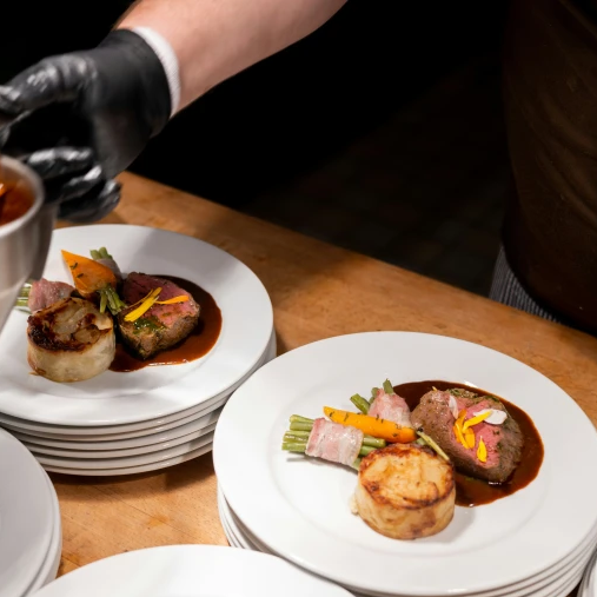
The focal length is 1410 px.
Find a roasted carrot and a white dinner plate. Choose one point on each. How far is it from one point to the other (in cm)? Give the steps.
Roasted carrot: at (372, 425), depth ≈ 107.9 cm
White dinner plate: at (327, 488), depth ≈ 104.8 cm
Offset in the image plane ≈ 5.7 cm
Depth offset = 107.9 - 104.8 = 3.1 cm
Distance = √(offset in the image plane² + depth offset²) = √(5.7² + 3.1²) = 6.5 cm
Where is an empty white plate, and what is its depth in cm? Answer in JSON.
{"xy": [192, 588], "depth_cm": 96.7}
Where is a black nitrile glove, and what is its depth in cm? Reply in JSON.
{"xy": [85, 119], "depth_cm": 108.4}
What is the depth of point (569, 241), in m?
1.283
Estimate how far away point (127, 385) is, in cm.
113.4
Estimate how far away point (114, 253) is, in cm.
129.4
